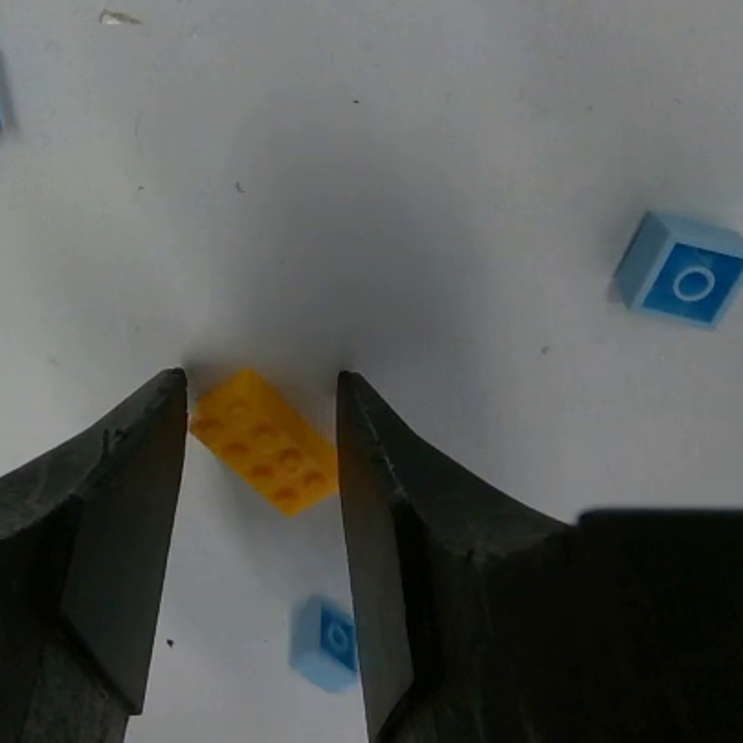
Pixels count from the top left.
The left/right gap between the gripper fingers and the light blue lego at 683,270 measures 7 centimeters to the right.
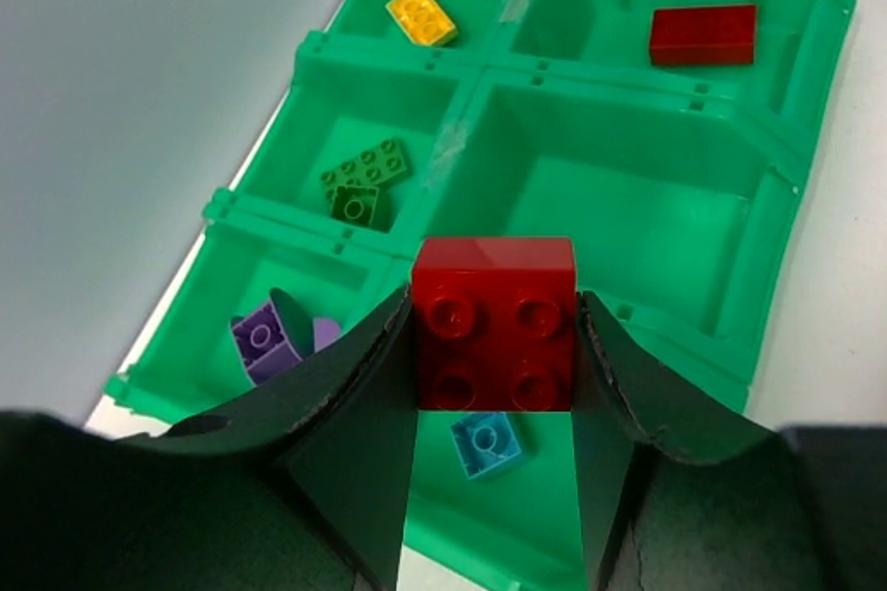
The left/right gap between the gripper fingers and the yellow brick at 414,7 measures 8 centimeters to the left.
